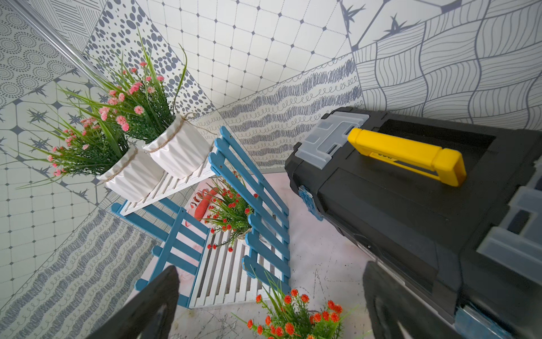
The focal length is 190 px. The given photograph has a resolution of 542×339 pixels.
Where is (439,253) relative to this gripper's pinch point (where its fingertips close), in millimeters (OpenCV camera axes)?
(163, 28, 86)

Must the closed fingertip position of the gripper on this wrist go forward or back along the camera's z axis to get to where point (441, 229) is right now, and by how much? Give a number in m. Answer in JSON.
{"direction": "forward", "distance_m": 0.093}

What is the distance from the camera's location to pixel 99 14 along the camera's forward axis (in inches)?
20.10

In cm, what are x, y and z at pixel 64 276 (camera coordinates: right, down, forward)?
(-63.9, 32.3, 59.3)

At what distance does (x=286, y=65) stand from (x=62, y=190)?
2.536 ft

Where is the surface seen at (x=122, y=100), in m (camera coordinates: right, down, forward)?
(-0.203, -0.085, 0.263)

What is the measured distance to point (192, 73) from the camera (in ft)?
1.761

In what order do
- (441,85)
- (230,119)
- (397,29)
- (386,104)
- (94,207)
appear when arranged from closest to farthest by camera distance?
(397,29)
(441,85)
(386,104)
(230,119)
(94,207)

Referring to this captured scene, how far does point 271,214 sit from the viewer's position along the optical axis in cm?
51.8

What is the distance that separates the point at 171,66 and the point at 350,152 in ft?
1.769

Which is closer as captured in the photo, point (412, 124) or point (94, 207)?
point (412, 124)

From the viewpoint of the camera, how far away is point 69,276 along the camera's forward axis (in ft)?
1.971

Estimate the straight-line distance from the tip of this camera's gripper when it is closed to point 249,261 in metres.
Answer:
0.243

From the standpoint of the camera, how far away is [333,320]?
214mm

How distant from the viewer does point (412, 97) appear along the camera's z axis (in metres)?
0.379

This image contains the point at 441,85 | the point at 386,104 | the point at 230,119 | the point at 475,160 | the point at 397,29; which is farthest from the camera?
the point at 230,119

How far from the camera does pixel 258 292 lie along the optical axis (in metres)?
0.422

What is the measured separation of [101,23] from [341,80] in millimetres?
669

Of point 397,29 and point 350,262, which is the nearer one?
point 397,29

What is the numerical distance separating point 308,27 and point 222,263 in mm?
560

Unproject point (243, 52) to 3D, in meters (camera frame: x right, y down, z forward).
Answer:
(-0.059, -0.246, 0.441)

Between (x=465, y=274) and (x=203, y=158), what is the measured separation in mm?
361

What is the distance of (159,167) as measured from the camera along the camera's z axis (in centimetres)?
41.6

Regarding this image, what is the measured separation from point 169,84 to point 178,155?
396 millimetres

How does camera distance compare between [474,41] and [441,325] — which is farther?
[474,41]

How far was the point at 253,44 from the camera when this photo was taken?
0.420 metres

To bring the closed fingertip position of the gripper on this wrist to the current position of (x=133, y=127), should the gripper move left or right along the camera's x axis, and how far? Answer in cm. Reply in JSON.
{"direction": "left", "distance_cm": 19.1}
